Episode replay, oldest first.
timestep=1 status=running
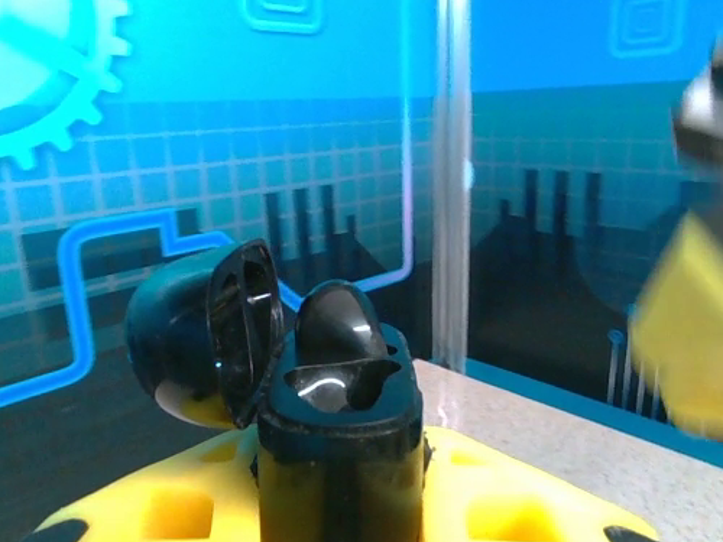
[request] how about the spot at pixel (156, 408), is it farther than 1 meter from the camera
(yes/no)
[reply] No
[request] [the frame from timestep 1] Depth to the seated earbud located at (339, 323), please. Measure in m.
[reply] Approx. 0.080 meters
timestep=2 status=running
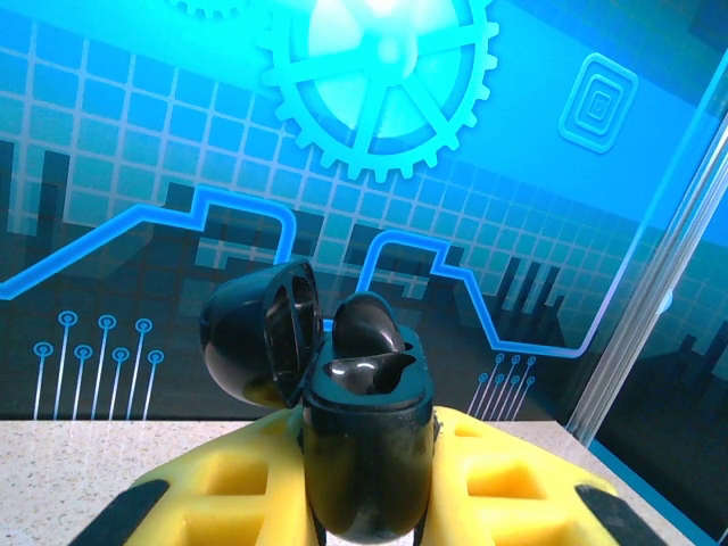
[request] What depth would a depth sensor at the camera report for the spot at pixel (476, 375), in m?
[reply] Approx. 0.731 meters
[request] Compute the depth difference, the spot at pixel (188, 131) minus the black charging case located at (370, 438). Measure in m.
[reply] Approx. 0.386 meters
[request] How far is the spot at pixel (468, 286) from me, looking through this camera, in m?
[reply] Approx. 0.657 meters
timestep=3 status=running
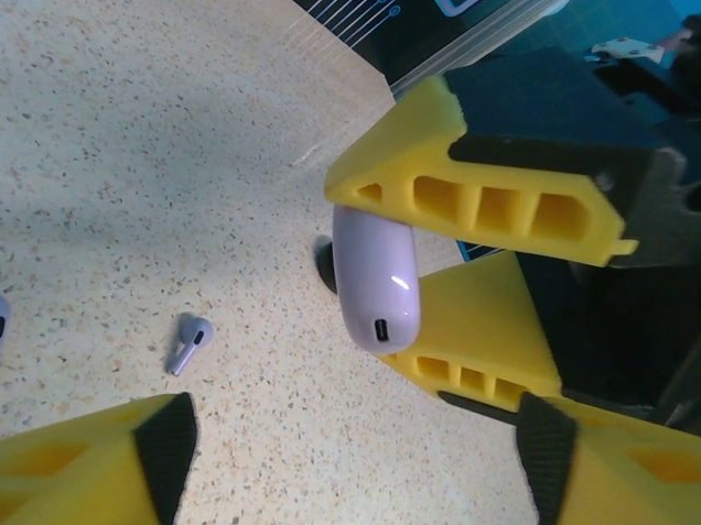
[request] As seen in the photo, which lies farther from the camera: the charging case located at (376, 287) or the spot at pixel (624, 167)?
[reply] The charging case located at (376, 287)
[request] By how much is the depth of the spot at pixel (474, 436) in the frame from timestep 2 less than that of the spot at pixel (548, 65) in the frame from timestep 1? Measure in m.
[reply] 0.653 meters
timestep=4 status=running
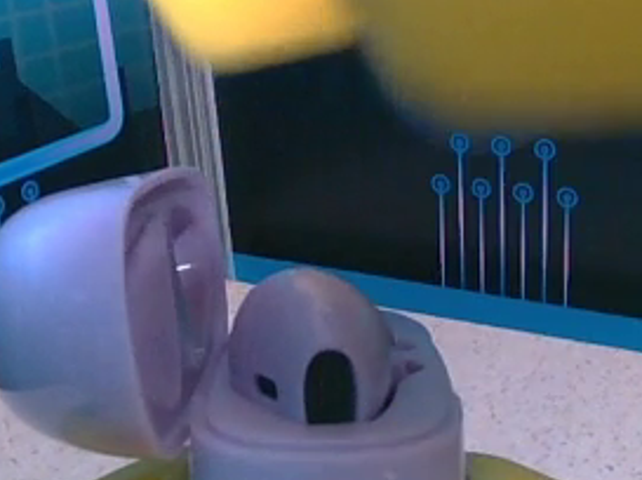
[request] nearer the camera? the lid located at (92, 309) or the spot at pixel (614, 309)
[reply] The lid located at (92, 309)
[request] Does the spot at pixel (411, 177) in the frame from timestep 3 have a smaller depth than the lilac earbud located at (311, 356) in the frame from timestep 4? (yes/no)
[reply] No
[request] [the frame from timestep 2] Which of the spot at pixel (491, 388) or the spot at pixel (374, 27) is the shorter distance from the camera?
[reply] The spot at pixel (374, 27)
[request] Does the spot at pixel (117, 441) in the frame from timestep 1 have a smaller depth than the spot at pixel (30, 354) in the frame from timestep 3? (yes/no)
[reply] No
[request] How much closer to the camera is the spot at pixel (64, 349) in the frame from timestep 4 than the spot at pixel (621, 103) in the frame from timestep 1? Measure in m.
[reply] 0.614 meters
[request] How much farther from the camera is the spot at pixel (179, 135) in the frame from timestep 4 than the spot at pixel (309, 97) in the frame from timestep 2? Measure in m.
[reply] 0.403 meters
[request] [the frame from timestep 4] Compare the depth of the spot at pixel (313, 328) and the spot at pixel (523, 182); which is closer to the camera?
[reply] The spot at pixel (313, 328)
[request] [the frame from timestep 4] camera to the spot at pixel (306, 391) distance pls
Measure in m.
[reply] Approx. 0.064 meters
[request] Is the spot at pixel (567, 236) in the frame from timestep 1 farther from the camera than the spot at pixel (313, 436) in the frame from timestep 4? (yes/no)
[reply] Yes
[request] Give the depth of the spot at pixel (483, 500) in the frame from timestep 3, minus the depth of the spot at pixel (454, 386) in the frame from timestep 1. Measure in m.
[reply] -0.403 meters
